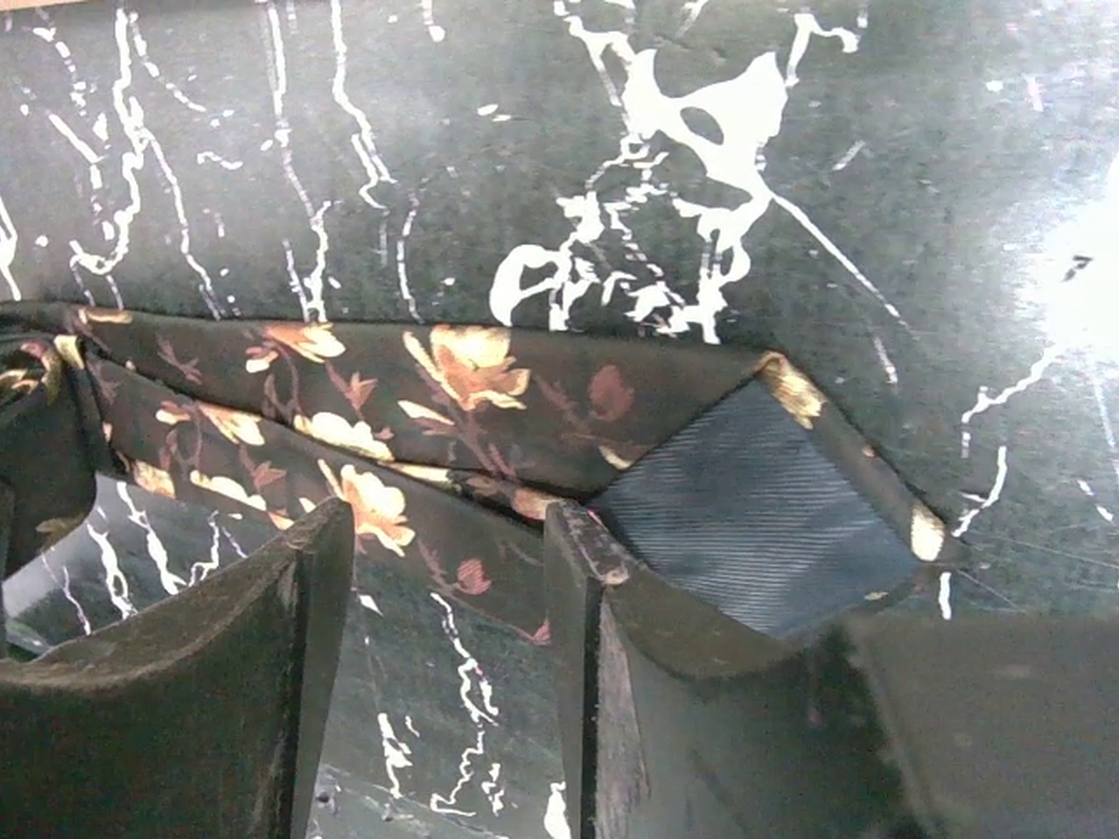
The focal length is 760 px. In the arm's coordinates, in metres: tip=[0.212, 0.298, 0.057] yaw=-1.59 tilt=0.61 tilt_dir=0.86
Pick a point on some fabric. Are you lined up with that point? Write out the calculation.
Fabric: at (443, 423)
Going straight down, the gripper lands at: (521, 437)
Offset right in the picture ≈ -0.021 m
Offset up in the picture ≈ -0.001 m
Picture right, in the arm's axes = (cos(yaw), sin(yaw)) = (cos(-1.59), sin(-1.59)) = (-0.019, -1.000)
Picture up, in the arm's axes = (-sin(yaw), cos(yaw)) = (1.000, -0.019)
Move = offset right · picture right + offset up · picture up = -0.021 · (-0.019, -1.000) + (-0.001) · (1.000, -0.019) = (-0.001, 0.021) m
New position = tip + move = (0.212, 0.298) + (-0.001, 0.021) = (0.211, 0.319) m
Length of the move = √((-0.001)² + 0.021²) = 0.021 m
Lined up (within 0.02 m)? 0.021 ≥ 0.02, so no
